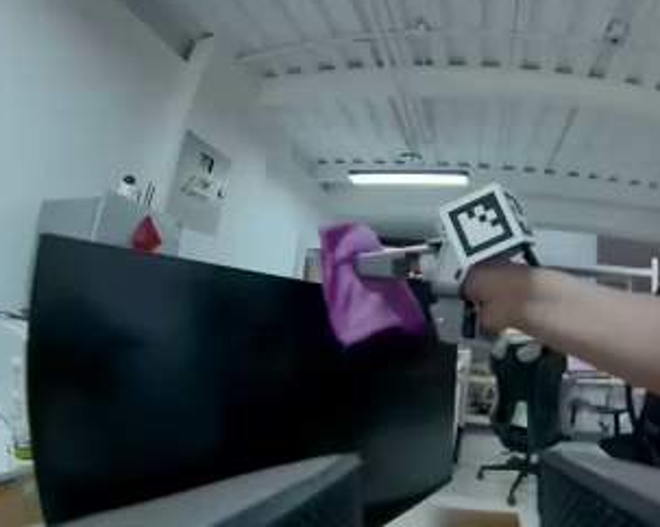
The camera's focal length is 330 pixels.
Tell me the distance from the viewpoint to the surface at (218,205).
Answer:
233 cm
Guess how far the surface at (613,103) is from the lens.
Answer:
146 cm
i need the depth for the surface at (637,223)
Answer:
264 cm
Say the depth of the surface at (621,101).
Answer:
144 cm
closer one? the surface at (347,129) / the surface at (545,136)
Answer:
The surface at (545,136)
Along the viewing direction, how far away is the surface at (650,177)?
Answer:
229 cm
